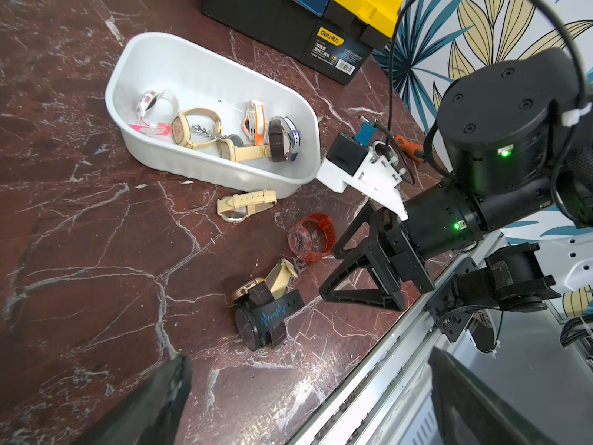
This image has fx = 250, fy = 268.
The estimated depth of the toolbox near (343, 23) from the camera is 46 centimeters.
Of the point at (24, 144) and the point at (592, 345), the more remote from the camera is the point at (592, 345).
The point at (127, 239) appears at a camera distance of 27 centimeters.
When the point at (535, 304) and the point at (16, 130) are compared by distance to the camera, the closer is the point at (16, 130).
